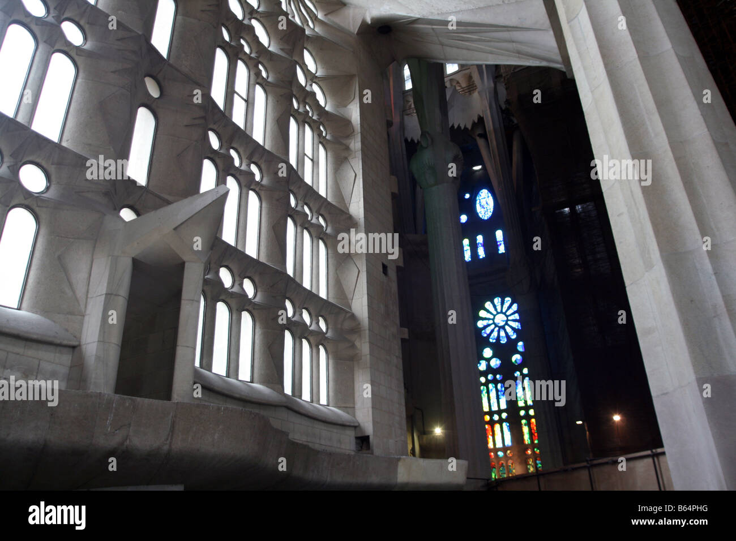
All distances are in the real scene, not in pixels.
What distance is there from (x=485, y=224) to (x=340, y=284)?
21798 mm

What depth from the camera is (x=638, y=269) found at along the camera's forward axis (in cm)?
581

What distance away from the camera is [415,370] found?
28.3m

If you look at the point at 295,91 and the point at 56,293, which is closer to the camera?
the point at 56,293

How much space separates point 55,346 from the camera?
7.79 metres

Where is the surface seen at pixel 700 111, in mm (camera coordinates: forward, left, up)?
(5859, -3455, 1650)

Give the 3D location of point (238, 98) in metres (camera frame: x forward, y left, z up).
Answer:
(14.44, 3.31, 4.40)

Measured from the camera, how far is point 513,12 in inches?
569

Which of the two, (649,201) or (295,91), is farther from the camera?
(295,91)

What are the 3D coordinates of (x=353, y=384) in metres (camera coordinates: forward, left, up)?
(15.27, 0.39, -3.09)

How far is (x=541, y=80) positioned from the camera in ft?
85.9

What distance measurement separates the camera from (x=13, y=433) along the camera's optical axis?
4.88 metres

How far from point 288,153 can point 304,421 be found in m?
7.04

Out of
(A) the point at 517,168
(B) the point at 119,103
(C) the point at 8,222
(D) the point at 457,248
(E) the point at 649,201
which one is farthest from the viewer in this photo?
(A) the point at 517,168

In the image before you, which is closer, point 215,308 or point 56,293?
point 56,293

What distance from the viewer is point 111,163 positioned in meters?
9.35

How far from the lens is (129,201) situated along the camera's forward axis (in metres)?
9.90

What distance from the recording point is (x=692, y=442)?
4.97m

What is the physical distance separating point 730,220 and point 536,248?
25603 mm

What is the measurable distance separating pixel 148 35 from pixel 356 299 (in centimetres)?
844

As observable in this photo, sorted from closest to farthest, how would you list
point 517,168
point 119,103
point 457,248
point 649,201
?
point 649,201
point 119,103
point 457,248
point 517,168

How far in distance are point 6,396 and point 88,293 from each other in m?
2.35

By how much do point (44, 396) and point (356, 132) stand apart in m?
14.6
